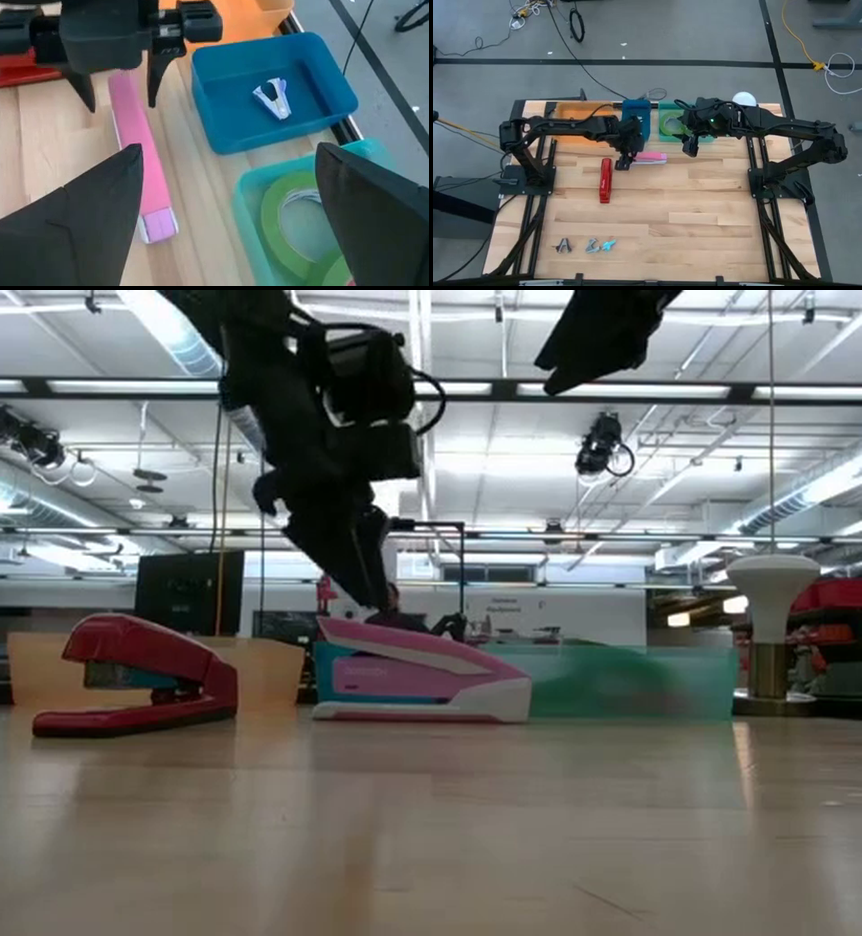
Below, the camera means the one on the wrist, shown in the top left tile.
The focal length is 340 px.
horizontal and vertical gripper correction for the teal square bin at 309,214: Right 0.12 metres, down 0.21 metres
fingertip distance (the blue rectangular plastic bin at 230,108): 0.35 metres
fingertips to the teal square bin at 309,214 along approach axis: 0.23 metres
